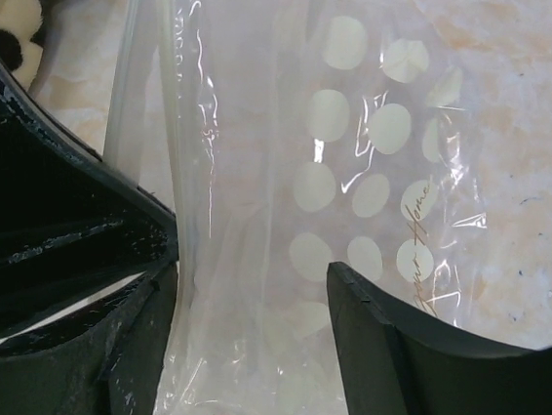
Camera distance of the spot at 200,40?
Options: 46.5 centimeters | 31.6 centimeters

31.6 centimeters

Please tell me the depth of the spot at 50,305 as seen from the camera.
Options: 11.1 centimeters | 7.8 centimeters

11.1 centimeters

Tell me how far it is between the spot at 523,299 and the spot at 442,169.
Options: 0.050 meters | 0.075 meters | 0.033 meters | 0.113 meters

0.113 meters

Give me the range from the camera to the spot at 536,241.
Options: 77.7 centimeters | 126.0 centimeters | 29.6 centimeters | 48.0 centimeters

29.6 centimeters

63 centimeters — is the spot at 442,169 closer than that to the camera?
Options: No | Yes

Yes

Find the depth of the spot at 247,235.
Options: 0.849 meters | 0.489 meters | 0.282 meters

0.282 meters

